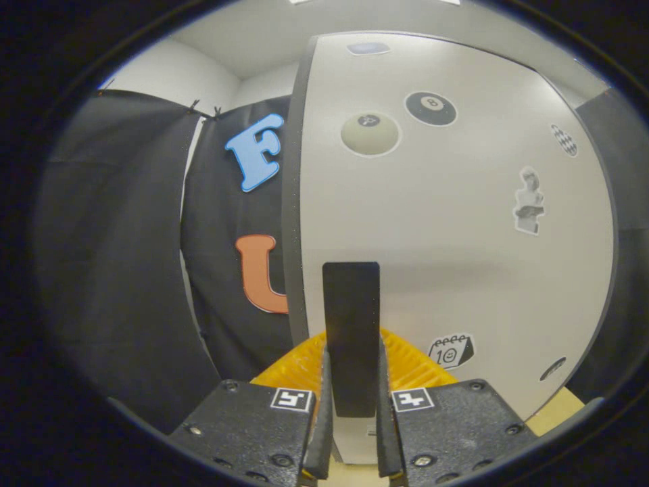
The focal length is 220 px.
Let me know whether the point at (422, 296) is farther from the camera than 0.08 m. Yes
How far from the point at (232, 374) is the point at (382, 114)? 1.134 m
If you stretched a string from the point at (204, 323) straight to the point at (422, 296), how long would it be? 1.013 m
